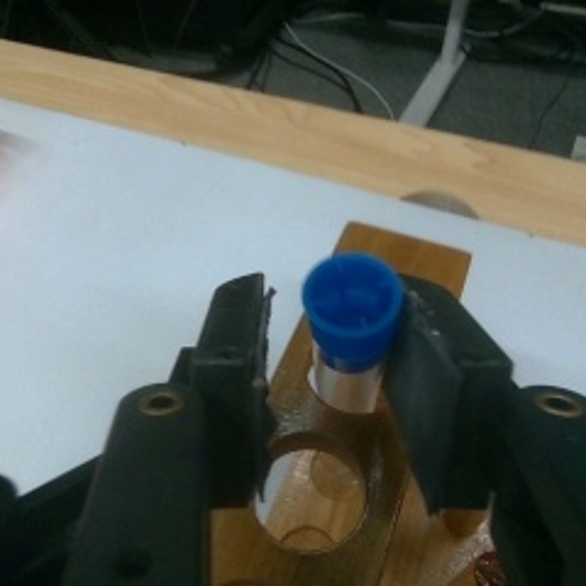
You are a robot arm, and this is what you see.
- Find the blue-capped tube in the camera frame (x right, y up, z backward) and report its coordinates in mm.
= 13, 0, -89
